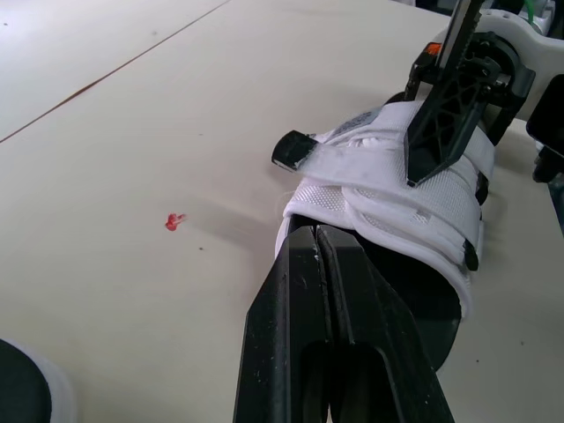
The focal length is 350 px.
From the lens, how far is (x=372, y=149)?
0.170m

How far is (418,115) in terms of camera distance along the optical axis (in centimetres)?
16.8

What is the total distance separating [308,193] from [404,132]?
55 millimetres

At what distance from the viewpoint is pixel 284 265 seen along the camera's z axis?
7.3cm

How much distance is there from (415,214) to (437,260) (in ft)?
0.068

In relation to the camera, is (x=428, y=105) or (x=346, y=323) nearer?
(x=346, y=323)

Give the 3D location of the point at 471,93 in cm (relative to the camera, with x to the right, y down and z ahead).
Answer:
(9.3, -5.9, 17.1)

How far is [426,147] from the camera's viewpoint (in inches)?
6.32

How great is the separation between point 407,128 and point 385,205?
0.148 feet

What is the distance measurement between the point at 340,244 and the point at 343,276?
11mm

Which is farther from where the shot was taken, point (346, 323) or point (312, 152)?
point (312, 152)

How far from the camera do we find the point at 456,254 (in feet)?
0.473

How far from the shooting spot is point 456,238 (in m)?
0.146

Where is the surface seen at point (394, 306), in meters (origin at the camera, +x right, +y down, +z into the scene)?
(0.021, 0.018, 0.065)

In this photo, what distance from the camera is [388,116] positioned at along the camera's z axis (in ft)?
0.591

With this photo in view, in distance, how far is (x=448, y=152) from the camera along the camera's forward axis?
156mm

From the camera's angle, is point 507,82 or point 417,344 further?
point 507,82

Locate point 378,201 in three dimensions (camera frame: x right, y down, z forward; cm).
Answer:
(4.1, -0.5, 15.1)

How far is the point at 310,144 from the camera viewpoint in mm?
189

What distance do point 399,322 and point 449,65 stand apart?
0.519 feet

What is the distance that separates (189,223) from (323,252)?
16.4cm
